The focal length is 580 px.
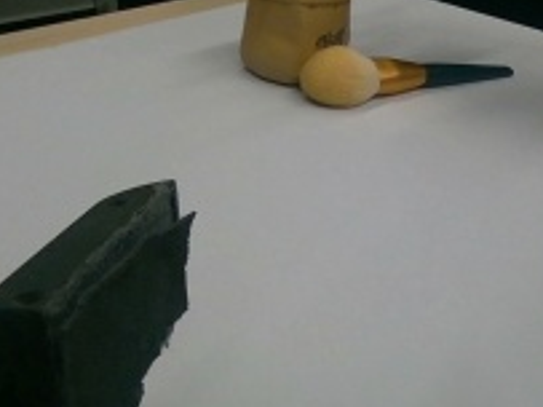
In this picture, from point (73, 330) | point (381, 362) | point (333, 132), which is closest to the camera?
point (73, 330)

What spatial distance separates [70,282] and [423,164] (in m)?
0.301

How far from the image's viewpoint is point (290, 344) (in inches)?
9.04

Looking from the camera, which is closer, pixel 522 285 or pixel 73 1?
pixel 522 285

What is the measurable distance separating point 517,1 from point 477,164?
42.7 cm

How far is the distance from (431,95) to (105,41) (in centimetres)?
25.5

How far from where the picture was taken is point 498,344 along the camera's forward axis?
23.0 cm

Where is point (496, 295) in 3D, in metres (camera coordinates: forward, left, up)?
(0.253, -0.102, -0.042)

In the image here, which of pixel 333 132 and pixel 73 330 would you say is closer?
pixel 73 330

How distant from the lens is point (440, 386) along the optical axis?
0.698ft

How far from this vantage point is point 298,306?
0.810ft

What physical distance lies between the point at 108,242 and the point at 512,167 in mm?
320

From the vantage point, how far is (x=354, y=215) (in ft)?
0.986

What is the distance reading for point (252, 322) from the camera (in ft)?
0.784

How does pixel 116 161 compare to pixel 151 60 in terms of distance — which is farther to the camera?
pixel 151 60

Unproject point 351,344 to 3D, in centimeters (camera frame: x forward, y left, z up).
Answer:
(23.0, -3.2, -5.5)

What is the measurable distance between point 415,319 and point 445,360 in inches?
0.90

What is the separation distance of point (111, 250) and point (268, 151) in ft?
0.909

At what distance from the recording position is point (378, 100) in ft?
1.374

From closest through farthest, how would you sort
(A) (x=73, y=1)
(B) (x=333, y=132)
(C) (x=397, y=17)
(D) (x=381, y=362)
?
(D) (x=381, y=362) → (B) (x=333, y=132) → (C) (x=397, y=17) → (A) (x=73, y=1)

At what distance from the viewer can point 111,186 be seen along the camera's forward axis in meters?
0.314

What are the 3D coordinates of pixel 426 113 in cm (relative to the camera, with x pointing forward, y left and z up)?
(40.4, -11.1, 6.4)

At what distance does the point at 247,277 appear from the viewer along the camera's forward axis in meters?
0.260
